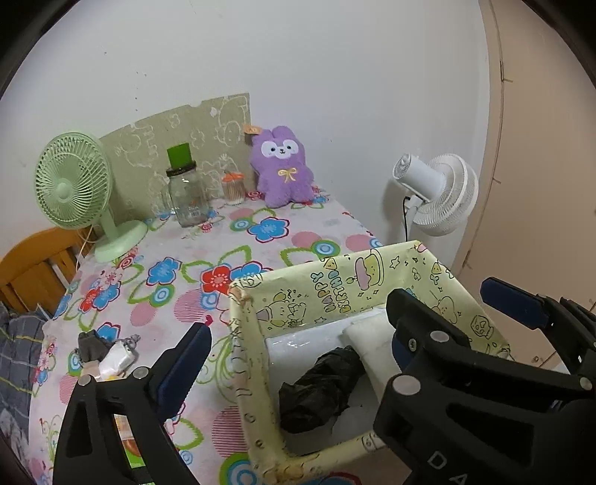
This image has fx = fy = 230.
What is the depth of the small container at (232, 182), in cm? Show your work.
True span ≈ 5.6 cm
Opposite edges: (222, 189), (245, 187)
Span in pixels = √((245 − 222)² + (189 − 187)²) = 23 px
Distance = focal length × true span ÷ span in pixels = 230 × 5.6 ÷ 23 = 56.0 cm
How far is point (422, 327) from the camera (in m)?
0.08
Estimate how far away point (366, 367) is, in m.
0.18
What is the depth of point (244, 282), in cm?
18.6
